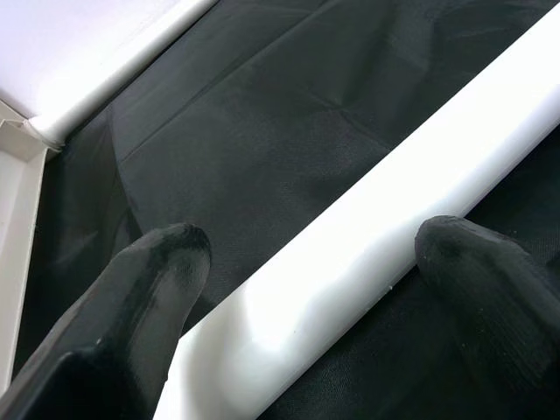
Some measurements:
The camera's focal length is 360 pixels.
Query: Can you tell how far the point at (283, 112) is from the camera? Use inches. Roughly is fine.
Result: The depth is 8in.
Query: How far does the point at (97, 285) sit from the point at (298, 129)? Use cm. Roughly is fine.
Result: About 14cm, straight-line.
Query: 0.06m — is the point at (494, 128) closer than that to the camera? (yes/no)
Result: No.
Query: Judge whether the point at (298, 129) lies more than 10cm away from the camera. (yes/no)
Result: Yes.
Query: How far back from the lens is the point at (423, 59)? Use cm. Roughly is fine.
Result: About 17cm.
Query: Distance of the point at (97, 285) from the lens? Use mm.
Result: 65mm from the camera.
